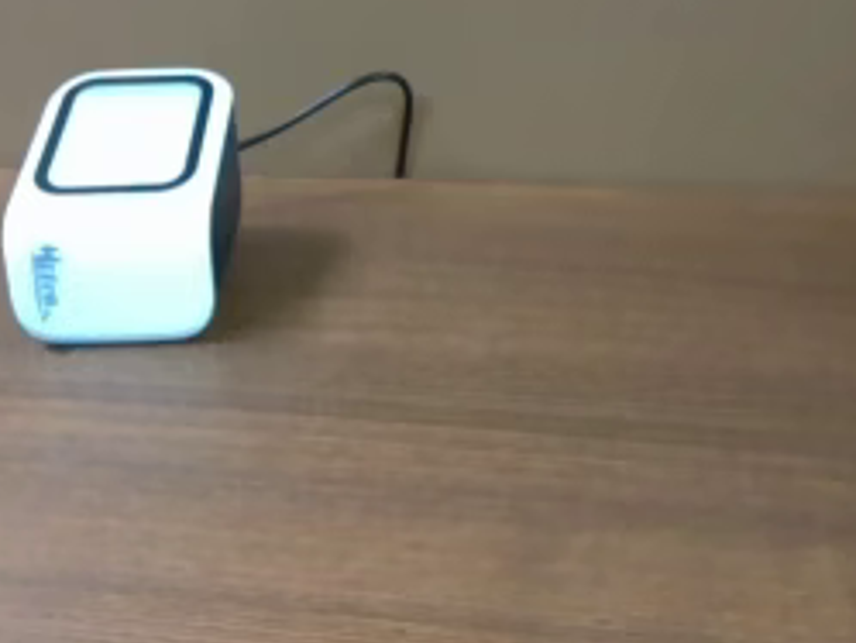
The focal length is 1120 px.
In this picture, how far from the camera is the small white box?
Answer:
47.2 cm.
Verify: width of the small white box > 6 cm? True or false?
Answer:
True.
